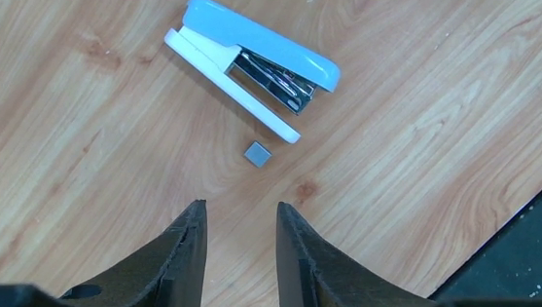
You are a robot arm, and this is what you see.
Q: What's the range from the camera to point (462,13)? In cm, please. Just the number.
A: 27.7
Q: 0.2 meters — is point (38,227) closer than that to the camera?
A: No
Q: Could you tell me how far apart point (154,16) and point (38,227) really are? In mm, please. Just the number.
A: 176
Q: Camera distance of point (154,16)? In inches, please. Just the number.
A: 11.0
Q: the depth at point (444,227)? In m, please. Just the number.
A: 0.295
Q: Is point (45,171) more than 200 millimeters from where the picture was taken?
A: Yes
